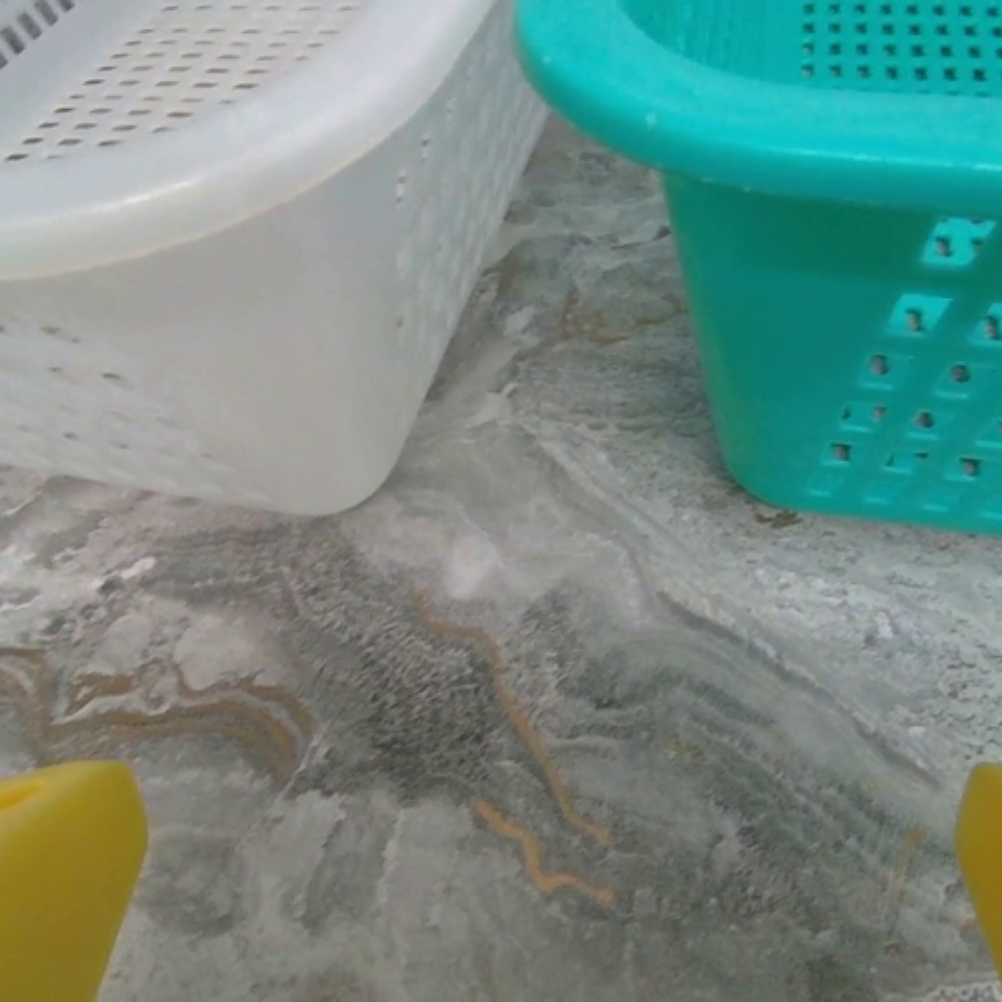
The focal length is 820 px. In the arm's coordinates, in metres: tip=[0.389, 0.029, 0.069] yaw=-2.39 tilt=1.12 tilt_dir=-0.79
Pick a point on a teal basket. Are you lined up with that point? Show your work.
Teal basket: at (929, 199)
Where the gripper would land if it went straight down: (562, 910)
Gap right in the image ≈ 0.038 m
Gap up in the image ≈ 0.037 m
Image right, in the arm's axes = (cos(yaw), sin(yaw)) = (cos(-2.39), sin(-2.39)) = (-0.731, -0.683)
Image up, in the arm's axes = (-sin(yaw), cos(yaw)) = (0.683, -0.731)
Move = gap right × image right + gap up × image up = 0.038 × (-0.731, -0.683) + 0.037 × (0.683, -0.731) = (-0.003, -0.053) m
Goal = tip + move = (0.389, 0.029) + (-0.003, -0.053) = (0.386, -0.024) m
Distance to move = √((-0.003)² + (-0.053)²) = 0.053 m
Lined up (within 0.02 m)? 0.053 ≥ 0.02, so no
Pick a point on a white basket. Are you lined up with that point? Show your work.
White basket: at (174, 239)
Where the gripper would land if it went straight down: (562, 910)
Gap right in the image ≈ -0.030 m
Gap up in the image ≈ 0.034 m
Image right, in the arm's axes = (cos(yaw), sin(yaw)) = (cos(-2.39), sin(-2.39)) = (-0.731, -0.683)
Image up, in the arm's axes = (-sin(yaw), cos(yaw)) = (0.683, -0.731)
Move = gap right × image right + gap up × image up = -0.030 × (-0.731, -0.683) + 0.034 × (0.683, -0.731) = (0.045, -0.004) m
Goal = tip + move = (0.389, 0.029) + (0.045, -0.004) = (0.434, 0.025) m
Distance to move = √(0.045² + (-0.004)²) = 0.045 m
Lined up (within 0.02 m)? 0.045 ≥ 0.02, so no
